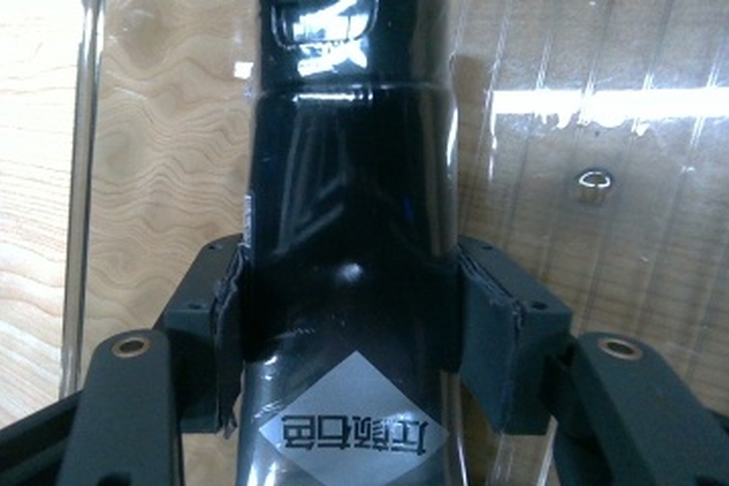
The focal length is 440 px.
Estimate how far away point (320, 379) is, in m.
0.080
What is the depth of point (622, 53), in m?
0.097
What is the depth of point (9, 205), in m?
0.223
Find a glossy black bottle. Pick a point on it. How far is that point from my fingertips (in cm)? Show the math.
Where the fingertips would meet: pixel (341, 268), depth ≈ 11.2 cm
Glossy black bottle: pixel (351, 205), depth ≈ 7.8 cm
Ahead = object depth - fingertip depth = 7.8 - 11.2 = -3.4 cm
Right of the fingertips ≈ -0.1 cm
Down from the fingertips ≈ -1.3 cm
Distance = √(ahead² + right² + down²) = √((-3.4)² + (-0.1)² + (-1.3)²) = 3.6 cm
